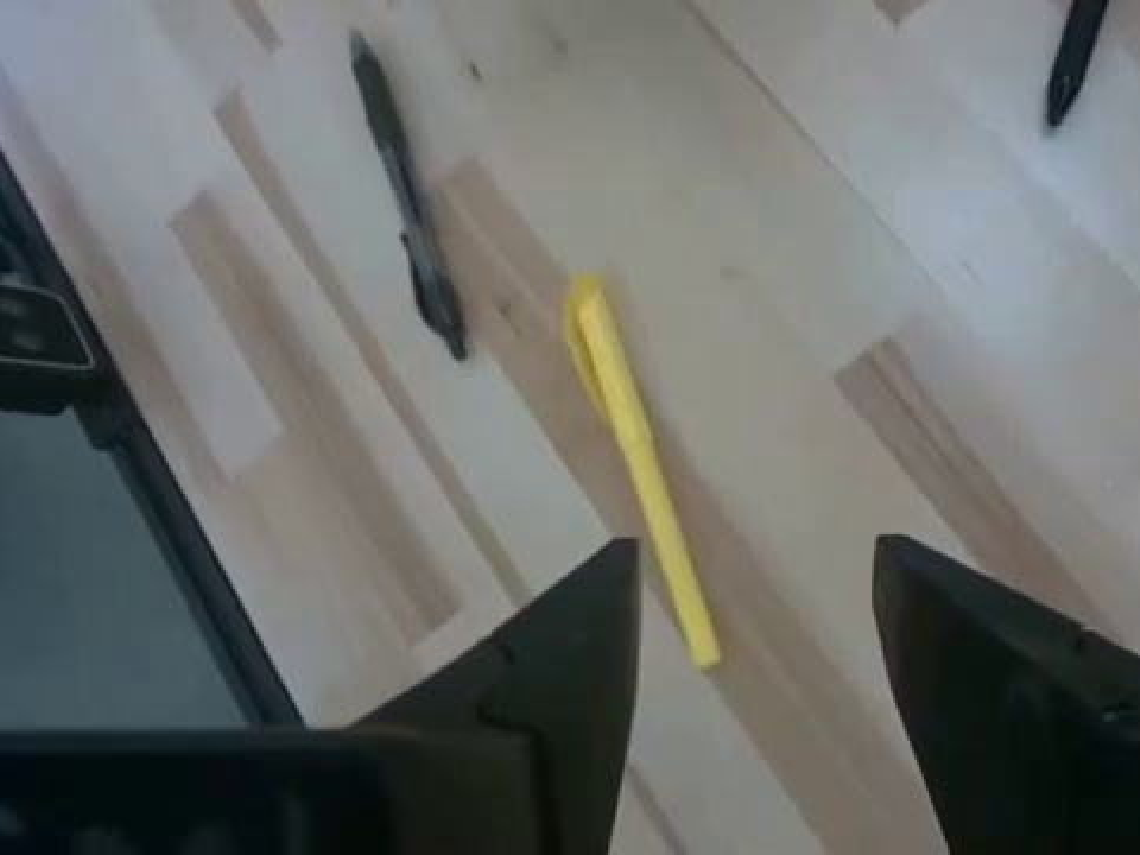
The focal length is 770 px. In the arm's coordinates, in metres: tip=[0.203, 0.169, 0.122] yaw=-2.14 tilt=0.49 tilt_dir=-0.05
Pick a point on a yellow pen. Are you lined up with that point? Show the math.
Yellow pen: pixel (594, 343)
Spot straight below the gripper: (830, 517)
Gap right in the picture: about -0.077 m
Gap up in the picture: about 0.057 m
Picture right, in the arm's axes = (cos(yaw), sin(yaw)) = (cos(-2.14), sin(-2.14)) = (-0.539, -0.842)
Picture up, in the arm's axes = (-sin(yaw), cos(yaw)) = (0.842, -0.539)
Move = gap right * picture right + gap up * picture up = -0.077 * (-0.539, -0.842) + 0.057 * (0.842, -0.539) = (0.089, 0.034) m
Goal = tip + move = (0.203, 0.169) + (0.089, 0.034) = (0.292, 0.203) m
Distance to move = sqrt(0.089^2 + 0.034^2) = 0.095 m
Lined up (within 0.02 m)? 0.095 >= 0.02, so no
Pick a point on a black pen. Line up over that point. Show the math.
Black pen: pixel (435, 295)
Spot straight below the gripper: (830, 517)
Gap right in the picture: about -0.140 m
Gap up in the picture: about 0.078 m
Picture right, in the arm's axes = (cos(yaw), sin(yaw)) = (cos(-2.14), sin(-2.14)) = (-0.539, -0.842)
Picture up, in the arm's axes = (-sin(yaw), cos(yaw)) = (0.842, -0.539)
Move = gap right * picture right + gap up * picture up = -0.140 * (-0.539, -0.842) + 0.078 * (0.842, -0.539) = (0.141, 0.076) m
Goal = tip + move = (0.203, 0.169) + (0.141, 0.076) = (0.344, 0.245) m
Distance to move = sqrt(0.141^2 + 0.076^2) = 0.160 m
Already lined up (within 0.02 m)? 0.160 >= 0.02, so no
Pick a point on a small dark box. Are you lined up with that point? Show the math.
Small dark box: pixel (8, 359)
Spot straight below the gripper: (830, 517)
Gap right in the picture: about -0.295 m
Gap up in the picture: about 0.055 m
Picture right, in the arm's axes = (cos(yaw), sin(yaw)) = (cos(-2.14), sin(-2.14)) = (-0.539, -0.842)
Picture up, in the arm's axes = (-sin(yaw), cos(yaw)) = (0.842, -0.539)
Move = gap right * picture right + gap up * picture up = -0.295 * (-0.539, -0.842) + 0.055 * (0.842, -0.539) = (0.205, 0.219) m
Goal = tip + move = (0.203, 0.169) + (0.205, 0.219) = (0.408, 0.388) m
Distance to move = sqrt(0.205^2 + 0.219^2) = 0.300 m
Lined up (within 0.02 m)? 0.300 >= 0.02, so no
